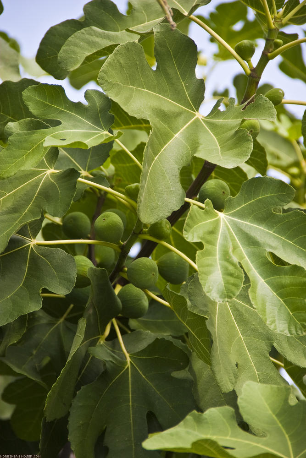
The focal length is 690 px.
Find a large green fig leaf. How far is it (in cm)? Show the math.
Pixel: (175, 117)
Edges: (154, 28), (182, 202)
Size in the image = √((182 − 154)² + (202 − 28)²) = 176 px
Actual size ≈ 18.6 cm
Depth = focal length × actual size ÷ size in the image = 690 × 18.6 ÷ 176 = 72.9 cm
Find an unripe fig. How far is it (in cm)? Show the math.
Pixel: (108, 227)
Edges: (104, 212), (113, 242)
Size in the image = √((113 − 104)² + (242 − 212)²) = 31 px
Actual size ≈ 3.6 cm
Depth = focal length × actual size ÷ size in the image = 690 × 3.6 ÷ 31 = 80.1 cm
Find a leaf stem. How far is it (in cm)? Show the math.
Pixel: (78, 241)
Edges: (33, 240), (119, 247)
Size in the image = √((119 − 33)² + (247 − 240)²) = 86 px
Actual size ≈ 9.9 cm
Depth = focal length × actual size ÷ size in the image = 690 × 9.9 ÷ 86 = 79.4 cm
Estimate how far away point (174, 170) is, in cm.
70.3
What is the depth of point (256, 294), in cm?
68.0
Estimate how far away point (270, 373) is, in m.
0.73
